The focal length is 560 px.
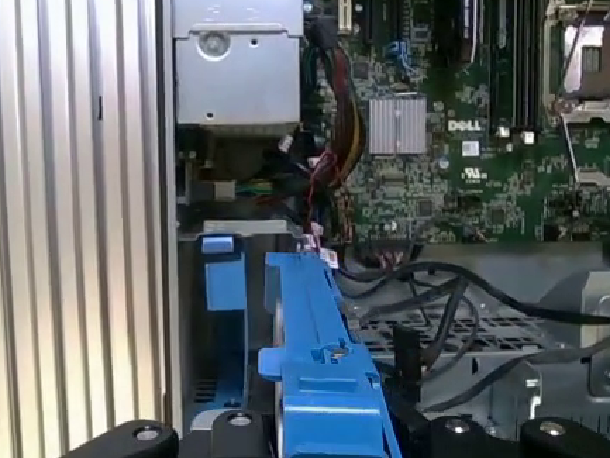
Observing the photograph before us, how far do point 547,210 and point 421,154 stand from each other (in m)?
0.115

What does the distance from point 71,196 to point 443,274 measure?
0.317 meters

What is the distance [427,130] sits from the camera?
45.1 cm

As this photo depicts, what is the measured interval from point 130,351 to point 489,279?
30.7 cm

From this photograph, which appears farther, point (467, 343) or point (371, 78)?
point (371, 78)

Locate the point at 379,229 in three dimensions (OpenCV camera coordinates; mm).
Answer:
(60, 0, 455)

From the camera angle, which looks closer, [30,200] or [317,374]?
[317,374]

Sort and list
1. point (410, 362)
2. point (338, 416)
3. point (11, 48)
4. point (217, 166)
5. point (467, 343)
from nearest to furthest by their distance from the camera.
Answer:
1. point (338, 416)
2. point (410, 362)
3. point (217, 166)
4. point (467, 343)
5. point (11, 48)

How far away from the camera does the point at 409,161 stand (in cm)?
45.2

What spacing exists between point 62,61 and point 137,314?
8.57 inches

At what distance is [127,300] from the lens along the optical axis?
458 millimetres

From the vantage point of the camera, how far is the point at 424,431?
120 mm

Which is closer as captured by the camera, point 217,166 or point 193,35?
point 193,35

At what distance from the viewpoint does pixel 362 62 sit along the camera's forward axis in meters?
0.439

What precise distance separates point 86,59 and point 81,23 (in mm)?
30

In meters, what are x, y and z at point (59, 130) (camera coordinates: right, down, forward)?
(-0.202, -0.081, 0.446)

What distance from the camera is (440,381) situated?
38.2 cm

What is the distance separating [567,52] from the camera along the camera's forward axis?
0.452m

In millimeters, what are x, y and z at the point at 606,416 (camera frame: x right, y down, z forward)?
(203, 126, 389)

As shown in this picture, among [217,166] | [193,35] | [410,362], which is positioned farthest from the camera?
[217,166]

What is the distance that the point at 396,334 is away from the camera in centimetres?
25.7

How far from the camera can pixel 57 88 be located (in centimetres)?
44.2

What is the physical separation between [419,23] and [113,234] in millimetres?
300
